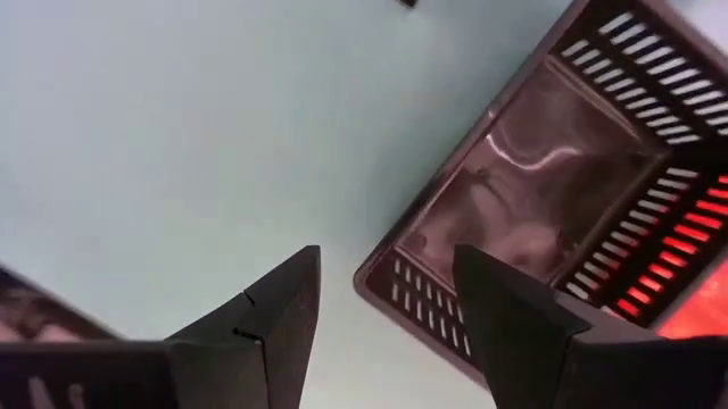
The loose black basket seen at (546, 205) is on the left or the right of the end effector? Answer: right
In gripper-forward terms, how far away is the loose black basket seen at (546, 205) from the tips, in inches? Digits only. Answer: 3.4
